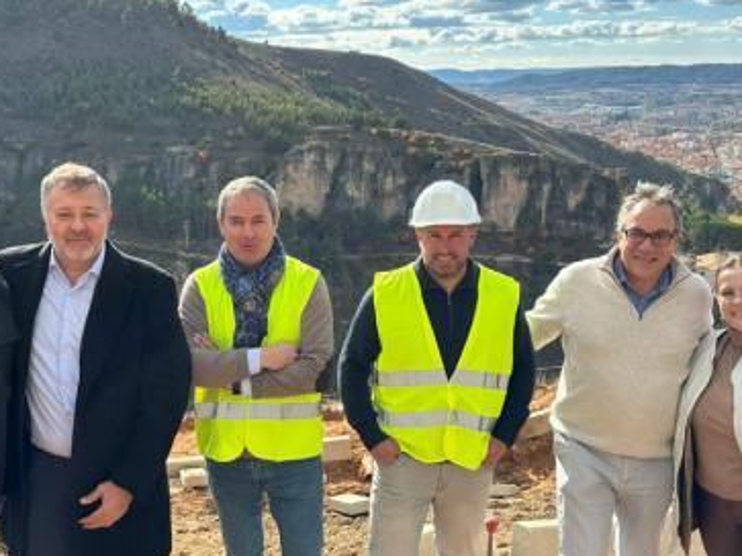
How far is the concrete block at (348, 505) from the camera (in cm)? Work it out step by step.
Edge pixels: (326, 505), (370, 505)
Physical size: about 34.6 cm
Apparent size = 370 - 326 = 44 px
Focal length: about 960 px
Depth = focal length * physical size / apparent size = 960 * 34.6 / 44 = 754.9 cm
